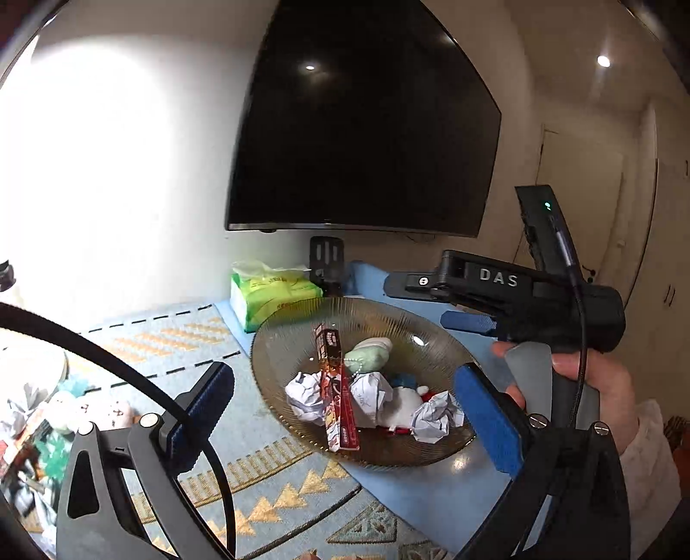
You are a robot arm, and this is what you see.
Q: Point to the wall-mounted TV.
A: (366,120)
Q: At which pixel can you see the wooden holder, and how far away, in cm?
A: I'd need a view that shows the wooden holder, and this one doesn't.
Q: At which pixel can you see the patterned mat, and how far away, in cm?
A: (173,327), 33.8 centimeters
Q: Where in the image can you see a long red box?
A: (336,400)
